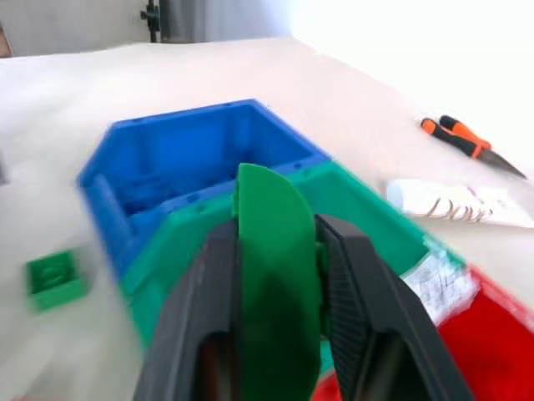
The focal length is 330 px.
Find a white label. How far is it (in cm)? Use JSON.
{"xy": [445, 288], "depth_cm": 19.0}
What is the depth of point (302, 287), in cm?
8.0
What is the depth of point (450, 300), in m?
0.18
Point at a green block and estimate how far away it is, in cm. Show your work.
Pixel: (54, 283)
Edges: (44, 257), (61, 303)
Apparent size = sqrt((61 - 44)**2 + (303 - 257)**2) = 49 px
Real size ~ 3.3 cm
Distance = focal length * real size / apparent size = 330 * 3.3 / 49 = 22.2 cm
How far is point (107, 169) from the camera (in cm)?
27.4
